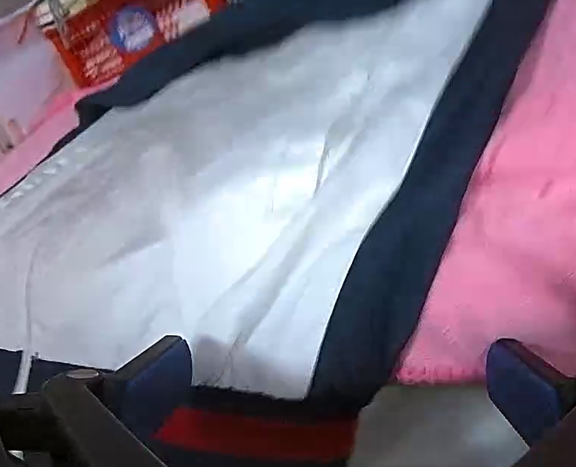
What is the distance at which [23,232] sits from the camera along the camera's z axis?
0.982 feet

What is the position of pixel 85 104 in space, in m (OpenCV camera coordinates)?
(-0.207, -0.128, 0.533)

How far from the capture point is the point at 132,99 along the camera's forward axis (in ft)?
1.608

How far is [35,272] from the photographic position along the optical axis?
0.849 ft

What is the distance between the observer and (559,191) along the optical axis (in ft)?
0.455

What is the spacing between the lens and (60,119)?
78.6cm

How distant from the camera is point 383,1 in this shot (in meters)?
0.355

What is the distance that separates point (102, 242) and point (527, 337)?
0.179 meters

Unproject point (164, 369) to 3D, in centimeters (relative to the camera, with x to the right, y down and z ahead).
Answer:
(-2.7, 3.0, 11.9)

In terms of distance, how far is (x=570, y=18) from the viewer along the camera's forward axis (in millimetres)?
232

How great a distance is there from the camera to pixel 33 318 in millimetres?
247

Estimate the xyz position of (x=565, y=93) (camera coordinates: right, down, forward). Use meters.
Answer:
(0.099, -0.050, 0.180)

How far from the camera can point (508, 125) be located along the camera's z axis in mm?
182
